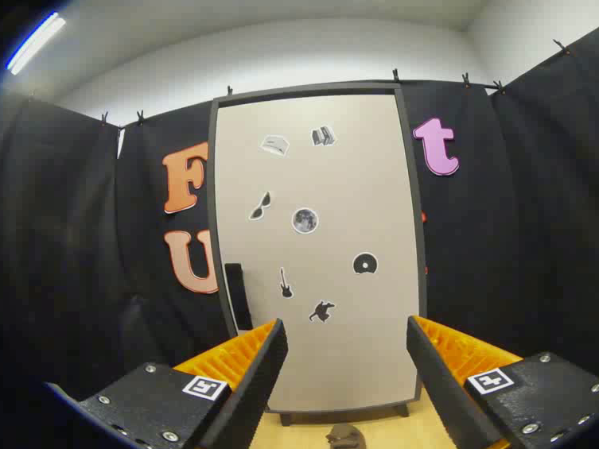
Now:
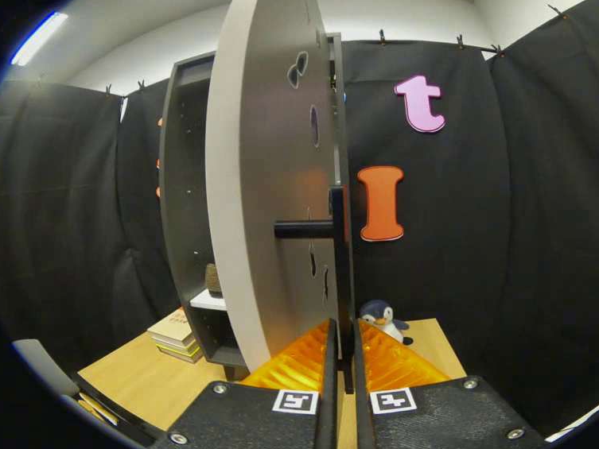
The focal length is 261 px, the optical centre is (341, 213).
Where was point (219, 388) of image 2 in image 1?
on the gripper
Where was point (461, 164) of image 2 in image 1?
[474, 202]
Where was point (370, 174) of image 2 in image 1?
hidden
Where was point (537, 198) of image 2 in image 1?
[539, 226]
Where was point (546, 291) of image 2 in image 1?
[552, 304]
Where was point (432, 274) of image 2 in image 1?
[454, 301]
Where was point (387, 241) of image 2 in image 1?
hidden
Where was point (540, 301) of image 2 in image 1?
[547, 314]
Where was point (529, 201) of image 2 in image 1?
[532, 229]
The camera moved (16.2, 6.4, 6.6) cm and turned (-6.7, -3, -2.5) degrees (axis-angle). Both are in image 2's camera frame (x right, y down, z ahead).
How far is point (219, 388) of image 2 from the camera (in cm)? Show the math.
In image 1: it moves with the camera, so can't triangulate
Estimated depth ≈ 5.9 cm
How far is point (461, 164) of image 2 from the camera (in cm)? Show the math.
In image 1: (474, 202)
Lens distortion: too large to triangulate
Estimated depth ≈ 85.0 cm
